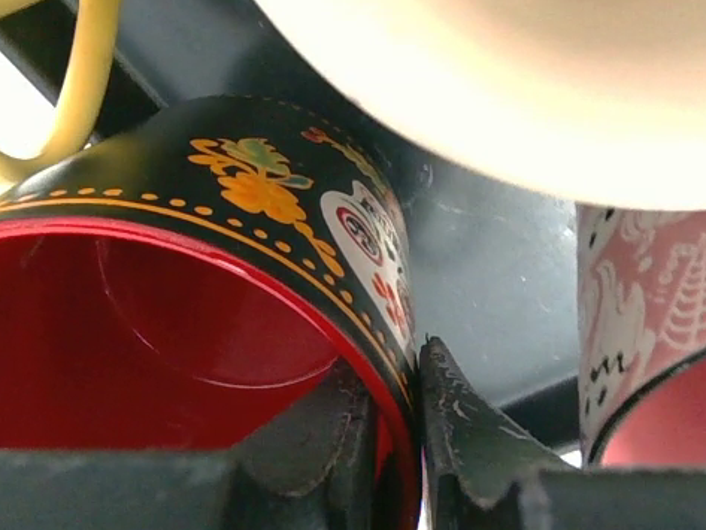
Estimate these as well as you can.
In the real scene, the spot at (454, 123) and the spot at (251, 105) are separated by 12 centimeters, point to point.
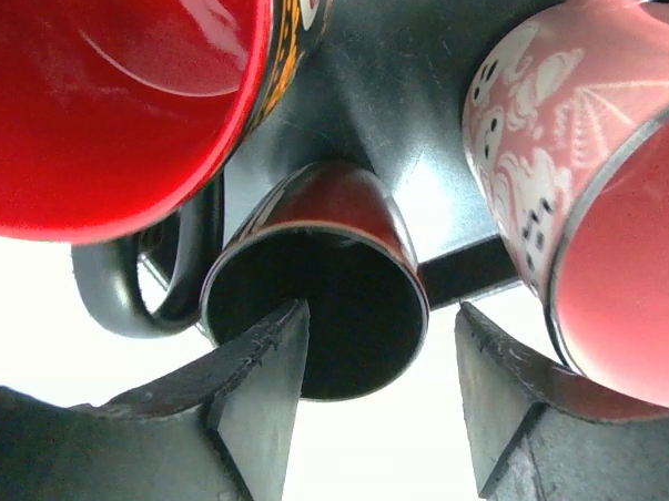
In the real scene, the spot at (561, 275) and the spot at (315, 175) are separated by 10 centimeters, point to point.
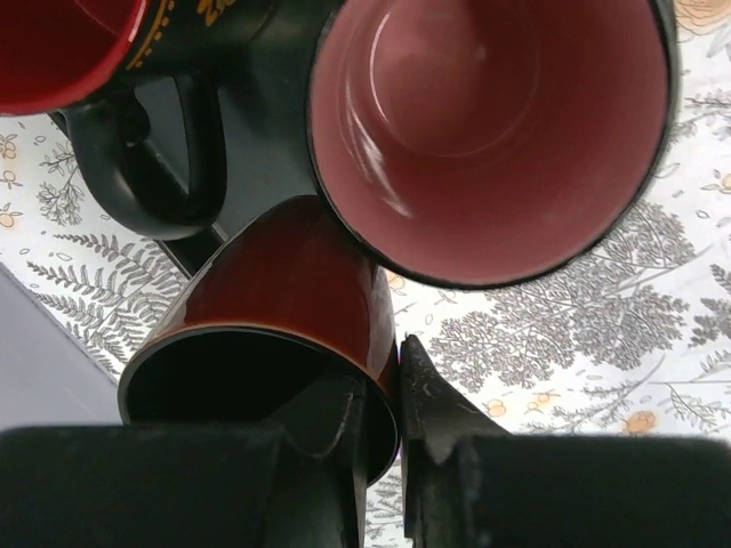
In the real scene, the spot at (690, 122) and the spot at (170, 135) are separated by 24 centimeters, point to point.
